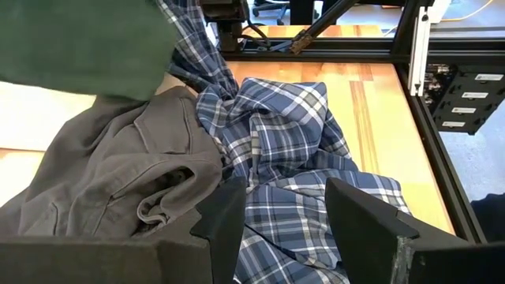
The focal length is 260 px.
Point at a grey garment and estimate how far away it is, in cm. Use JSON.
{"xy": [129, 172], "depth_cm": 21.2}
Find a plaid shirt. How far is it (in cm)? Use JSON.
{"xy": [269, 122], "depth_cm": 25.4}
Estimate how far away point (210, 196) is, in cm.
8.5
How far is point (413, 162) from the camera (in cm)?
37.4
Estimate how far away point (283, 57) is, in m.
0.577
